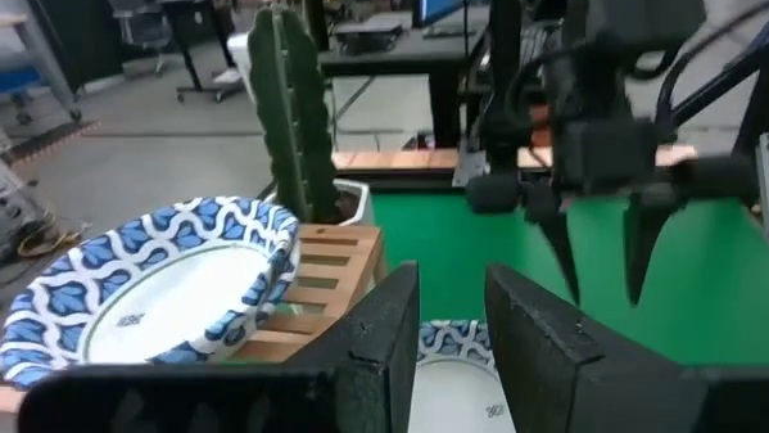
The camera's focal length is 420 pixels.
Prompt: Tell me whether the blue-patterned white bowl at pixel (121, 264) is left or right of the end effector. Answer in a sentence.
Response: I'm going with left.

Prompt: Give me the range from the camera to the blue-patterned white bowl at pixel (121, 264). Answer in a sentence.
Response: It's about 31.1 cm away.

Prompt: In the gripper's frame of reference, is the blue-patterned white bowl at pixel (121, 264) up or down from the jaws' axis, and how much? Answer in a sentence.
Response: It's 9.2 cm down in the gripper's frame.

